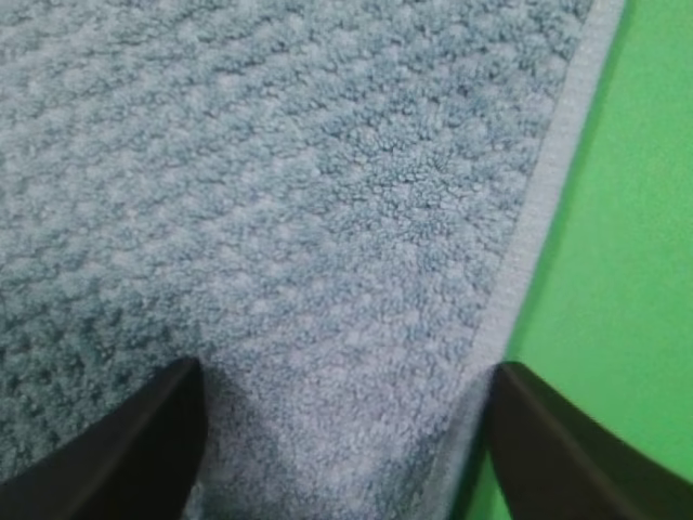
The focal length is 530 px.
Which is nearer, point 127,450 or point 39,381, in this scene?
point 127,450

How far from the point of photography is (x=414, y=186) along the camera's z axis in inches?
4.81

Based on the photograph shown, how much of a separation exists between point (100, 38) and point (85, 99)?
0.014m

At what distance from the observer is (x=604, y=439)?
86mm

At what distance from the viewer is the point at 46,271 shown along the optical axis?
12.6 cm

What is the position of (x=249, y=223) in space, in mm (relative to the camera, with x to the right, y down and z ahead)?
(-22, -5, 123)

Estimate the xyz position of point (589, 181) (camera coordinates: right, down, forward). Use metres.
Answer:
(0.056, -0.015, 0.123)

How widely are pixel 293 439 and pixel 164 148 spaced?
0.074m

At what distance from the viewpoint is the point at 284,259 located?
4.87 inches

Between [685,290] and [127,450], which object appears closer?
[127,450]

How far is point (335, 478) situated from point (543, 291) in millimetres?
65

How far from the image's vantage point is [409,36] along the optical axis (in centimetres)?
12.1

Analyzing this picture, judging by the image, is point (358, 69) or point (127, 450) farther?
point (358, 69)

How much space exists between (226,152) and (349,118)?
0.029 meters

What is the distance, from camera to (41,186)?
12.6 centimetres

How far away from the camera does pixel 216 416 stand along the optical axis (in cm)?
12.6

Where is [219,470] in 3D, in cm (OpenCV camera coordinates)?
(-3.0, 5.3, 12.7)

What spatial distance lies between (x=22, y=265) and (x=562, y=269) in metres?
0.126

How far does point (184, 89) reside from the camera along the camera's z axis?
123mm

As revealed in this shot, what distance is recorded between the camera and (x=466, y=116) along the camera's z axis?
4.74 inches
